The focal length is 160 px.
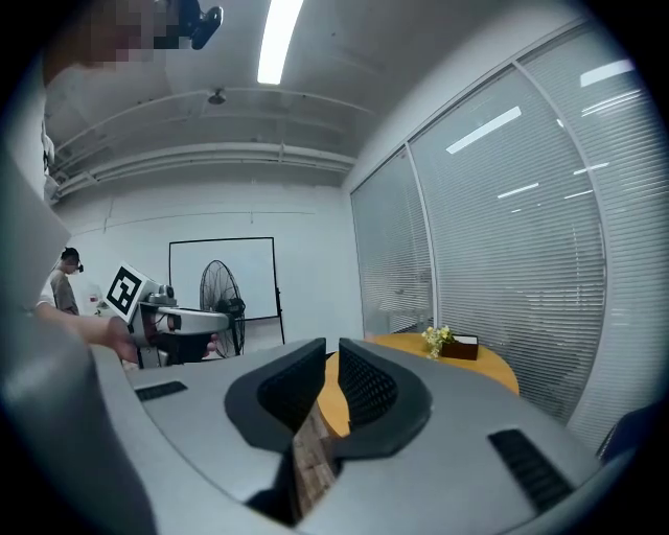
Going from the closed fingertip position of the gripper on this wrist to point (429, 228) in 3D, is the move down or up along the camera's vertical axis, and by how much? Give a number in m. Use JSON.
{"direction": "up", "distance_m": 0.345}

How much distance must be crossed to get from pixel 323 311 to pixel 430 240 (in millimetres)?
1647

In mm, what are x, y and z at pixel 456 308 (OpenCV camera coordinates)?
(903, 328, 976)

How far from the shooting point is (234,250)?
162.5 centimetres

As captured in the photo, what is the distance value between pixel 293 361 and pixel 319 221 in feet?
7.769

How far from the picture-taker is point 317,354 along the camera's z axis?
9.7 centimetres

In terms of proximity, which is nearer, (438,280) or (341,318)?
(438,280)

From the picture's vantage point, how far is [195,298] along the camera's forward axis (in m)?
1.435

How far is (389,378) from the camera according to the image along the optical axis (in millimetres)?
61

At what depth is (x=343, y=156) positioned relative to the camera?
6.447 feet

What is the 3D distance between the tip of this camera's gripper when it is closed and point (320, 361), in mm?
16

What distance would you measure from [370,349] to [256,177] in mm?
2654

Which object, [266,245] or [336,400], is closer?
[336,400]

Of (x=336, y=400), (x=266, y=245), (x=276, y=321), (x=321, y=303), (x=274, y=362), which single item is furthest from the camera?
(x=321, y=303)

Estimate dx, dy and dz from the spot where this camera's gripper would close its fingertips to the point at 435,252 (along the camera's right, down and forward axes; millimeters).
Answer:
(815, -149, 1028)

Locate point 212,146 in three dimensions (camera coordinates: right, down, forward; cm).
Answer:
(-140.9, -137.1, 131.8)

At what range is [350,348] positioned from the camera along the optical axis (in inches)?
3.82

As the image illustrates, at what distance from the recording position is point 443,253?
1068 millimetres

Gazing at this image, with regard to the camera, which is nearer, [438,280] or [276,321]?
[438,280]

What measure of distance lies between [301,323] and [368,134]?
271.2 centimetres

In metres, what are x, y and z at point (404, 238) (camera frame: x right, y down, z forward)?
(0.670, -0.245, 1.429)

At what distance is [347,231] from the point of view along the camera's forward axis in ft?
7.892

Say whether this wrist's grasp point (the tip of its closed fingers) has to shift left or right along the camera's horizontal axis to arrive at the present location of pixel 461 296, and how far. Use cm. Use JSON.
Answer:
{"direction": "right", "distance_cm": 92.0}

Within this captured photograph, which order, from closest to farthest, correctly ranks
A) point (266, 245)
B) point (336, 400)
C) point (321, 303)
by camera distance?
point (336, 400) → point (266, 245) → point (321, 303)

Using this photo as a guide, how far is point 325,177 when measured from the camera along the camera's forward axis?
2.446 m

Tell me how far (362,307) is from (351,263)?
65.3 cm

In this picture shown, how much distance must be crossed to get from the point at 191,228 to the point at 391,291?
264.4 centimetres
